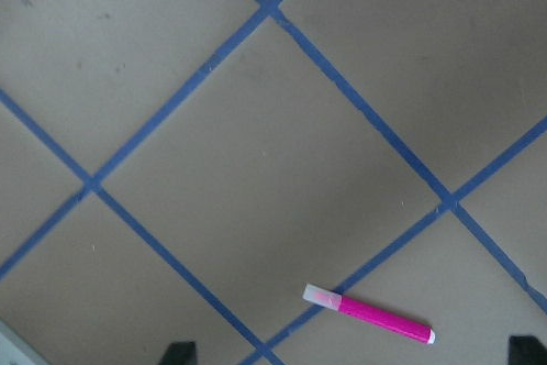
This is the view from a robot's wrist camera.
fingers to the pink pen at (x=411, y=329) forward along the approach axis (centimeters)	31.8
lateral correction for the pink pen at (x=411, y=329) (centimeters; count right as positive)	8.2
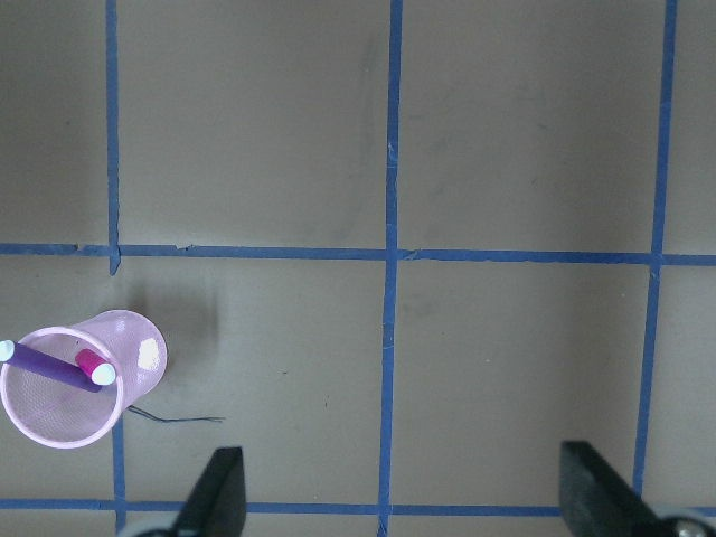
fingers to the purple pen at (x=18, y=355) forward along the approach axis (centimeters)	17.7
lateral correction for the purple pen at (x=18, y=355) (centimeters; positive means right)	-23.6
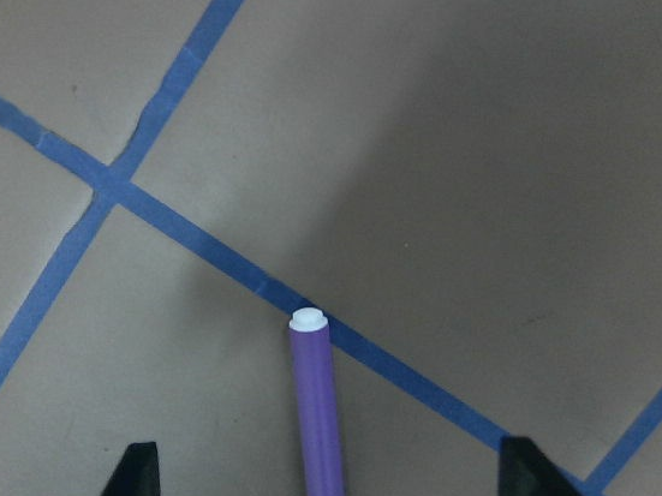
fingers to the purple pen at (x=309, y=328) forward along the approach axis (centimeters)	5.8
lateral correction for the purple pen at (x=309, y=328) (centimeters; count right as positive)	-0.2
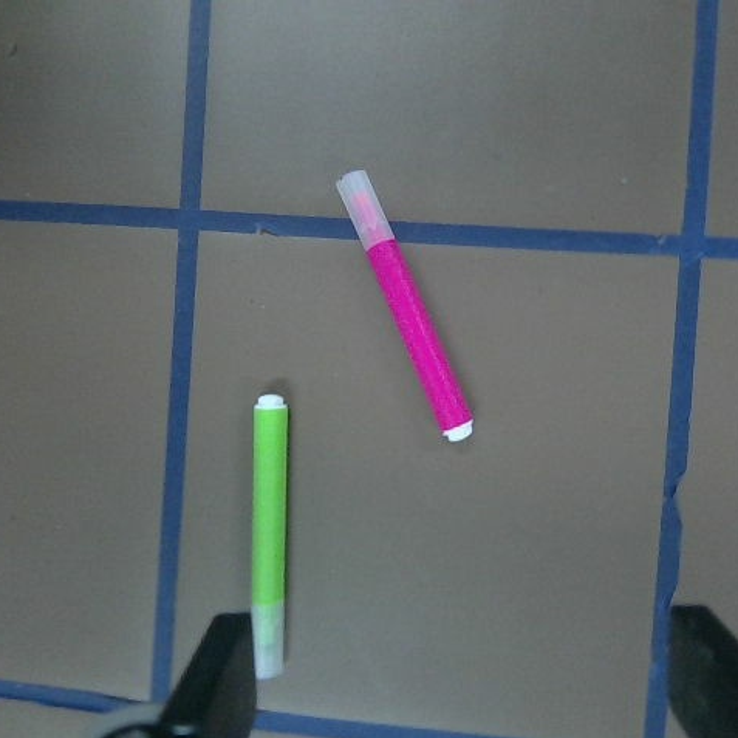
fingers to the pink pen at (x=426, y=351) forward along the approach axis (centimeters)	18.1
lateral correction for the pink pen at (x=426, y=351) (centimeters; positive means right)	-0.2
